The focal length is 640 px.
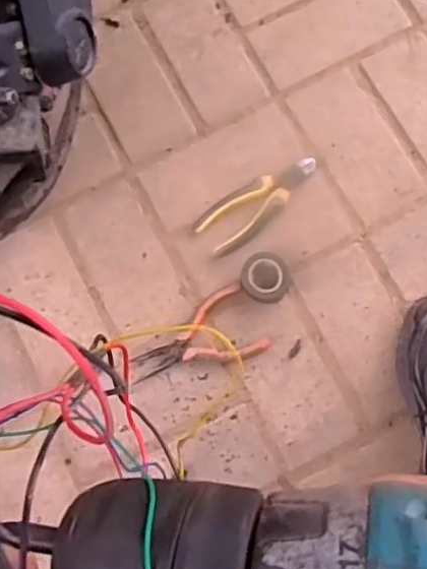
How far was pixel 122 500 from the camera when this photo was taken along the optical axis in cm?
15.4

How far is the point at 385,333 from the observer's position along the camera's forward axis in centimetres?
69.1

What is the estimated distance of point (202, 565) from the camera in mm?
140

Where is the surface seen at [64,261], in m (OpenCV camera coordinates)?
(-0.168, -0.025, 0.736)

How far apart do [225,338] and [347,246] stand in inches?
6.75

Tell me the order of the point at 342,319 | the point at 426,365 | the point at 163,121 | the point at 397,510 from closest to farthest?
the point at 397,510 < the point at 426,365 < the point at 342,319 < the point at 163,121

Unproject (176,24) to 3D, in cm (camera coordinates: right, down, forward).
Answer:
(-4.5, -31.6, 80.1)

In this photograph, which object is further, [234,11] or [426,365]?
[234,11]

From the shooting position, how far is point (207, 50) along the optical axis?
31.16 inches

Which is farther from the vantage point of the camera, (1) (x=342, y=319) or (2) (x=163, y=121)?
(2) (x=163, y=121)

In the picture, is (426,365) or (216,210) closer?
(426,365)

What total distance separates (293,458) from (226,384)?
0.346ft

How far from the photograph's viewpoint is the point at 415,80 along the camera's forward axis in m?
0.767

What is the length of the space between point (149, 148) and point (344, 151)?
22.7cm

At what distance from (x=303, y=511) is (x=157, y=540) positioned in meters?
0.034

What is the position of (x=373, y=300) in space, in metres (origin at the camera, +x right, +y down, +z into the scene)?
(0.176, 0.018, 0.702)

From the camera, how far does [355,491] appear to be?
2.145 ft

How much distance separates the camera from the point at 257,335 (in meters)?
0.695

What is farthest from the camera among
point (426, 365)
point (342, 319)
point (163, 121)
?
point (163, 121)

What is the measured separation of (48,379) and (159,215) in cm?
22.1

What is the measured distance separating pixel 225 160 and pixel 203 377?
9.85 inches

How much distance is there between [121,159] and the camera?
0.767m

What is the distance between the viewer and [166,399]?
69.4 cm
